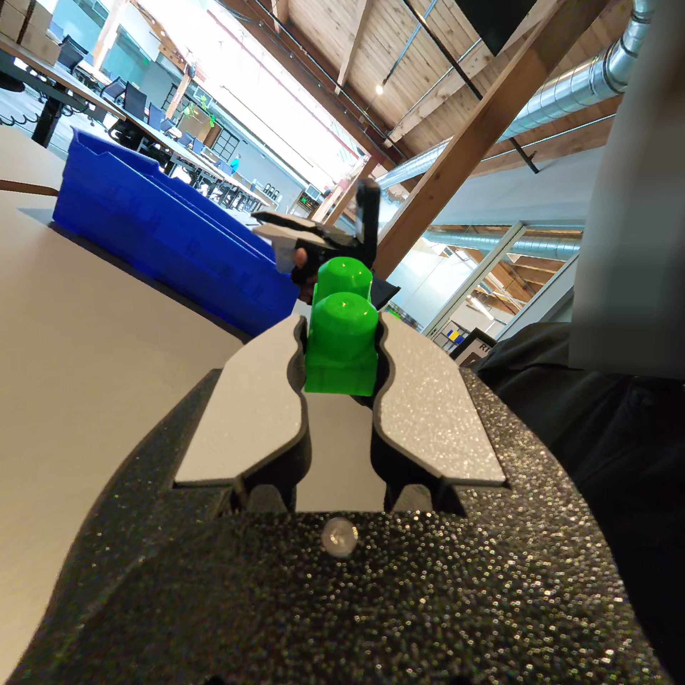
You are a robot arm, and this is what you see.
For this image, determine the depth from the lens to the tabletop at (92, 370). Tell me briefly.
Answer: 0.7 feet or so.
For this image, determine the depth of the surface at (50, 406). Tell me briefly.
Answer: 0.5 feet or so.
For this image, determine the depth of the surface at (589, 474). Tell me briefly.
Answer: 0.8 feet or so.
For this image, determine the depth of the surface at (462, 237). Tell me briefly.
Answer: 14.0 feet or so.
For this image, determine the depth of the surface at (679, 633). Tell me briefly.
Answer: 0.6 feet or so.
